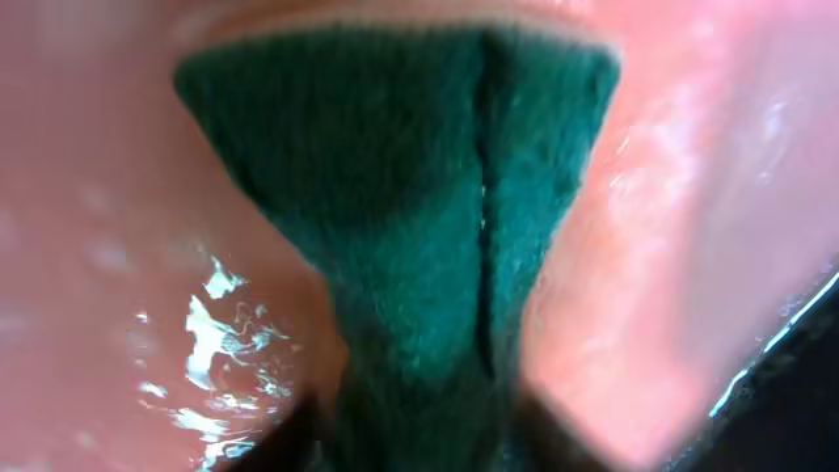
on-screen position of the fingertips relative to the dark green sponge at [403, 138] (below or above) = below
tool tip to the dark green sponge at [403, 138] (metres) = 0.059
